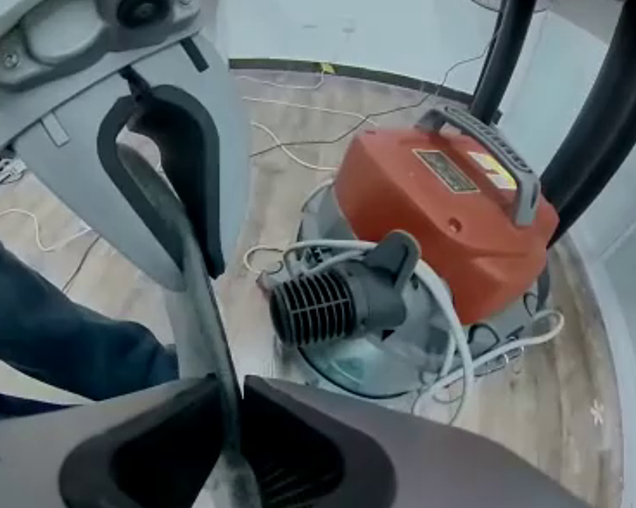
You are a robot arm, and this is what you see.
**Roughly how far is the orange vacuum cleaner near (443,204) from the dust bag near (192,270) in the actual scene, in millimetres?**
Roughly 184 mm.

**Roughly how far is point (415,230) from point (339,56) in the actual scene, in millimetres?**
Roughly 1957 mm.

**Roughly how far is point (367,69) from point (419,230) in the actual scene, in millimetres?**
Roughly 1969 mm.

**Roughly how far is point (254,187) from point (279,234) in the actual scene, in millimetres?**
Roughly 222 mm.

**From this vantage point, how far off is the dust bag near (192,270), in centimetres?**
Maybe 11.2 cm.

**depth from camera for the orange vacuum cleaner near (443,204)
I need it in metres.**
The orange vacuum cleaner near (443,204) sits about 0.201 m away.

